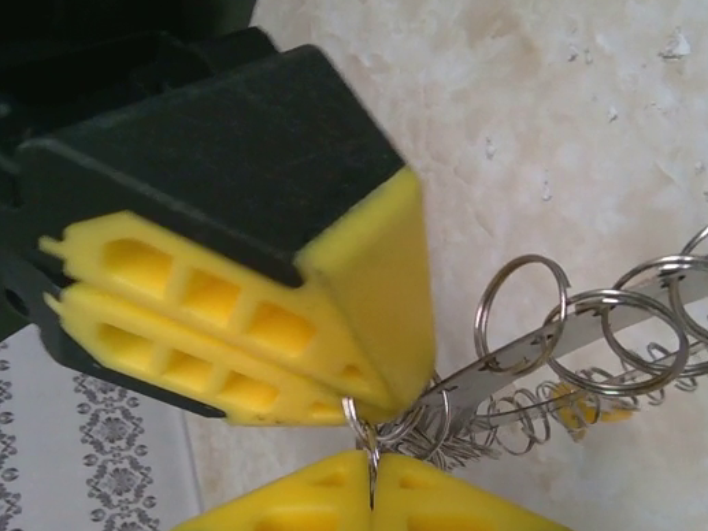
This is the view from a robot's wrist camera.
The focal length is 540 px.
[request] Depth to the point at (126, 526), please. Round it. Don't use digits.
[reply] Twenty-three inches
[request] Of the point at (422, 372) and the point at (244, 507), which has the smaller depth?
[reply] The point at (244, 507)
[request] What distance is the point at (344, 30) from the camera at? Round it. Don't use digits.
[reply] Eighteen inches
[request] What depth does the camera see the point at (527, 212) at? Round it. Don't use digits.
[reply] Thirteen inches
